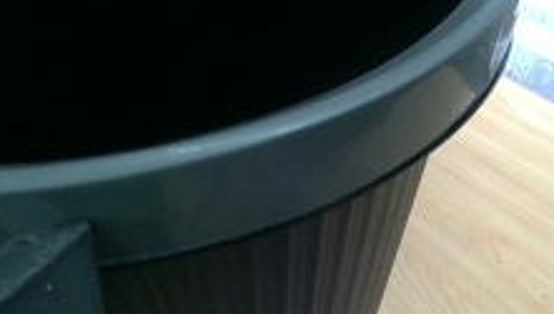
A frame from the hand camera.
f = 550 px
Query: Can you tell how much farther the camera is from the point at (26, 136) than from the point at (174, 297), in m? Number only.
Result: 0.135
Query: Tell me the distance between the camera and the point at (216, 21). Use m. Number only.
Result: 0.289
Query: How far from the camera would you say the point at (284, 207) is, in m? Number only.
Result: 0.117
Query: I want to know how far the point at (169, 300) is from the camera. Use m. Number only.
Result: 0.132
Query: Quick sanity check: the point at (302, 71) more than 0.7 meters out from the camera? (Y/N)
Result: N
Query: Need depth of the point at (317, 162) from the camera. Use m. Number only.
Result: 0.114
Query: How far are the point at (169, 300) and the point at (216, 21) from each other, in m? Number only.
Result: 0.188
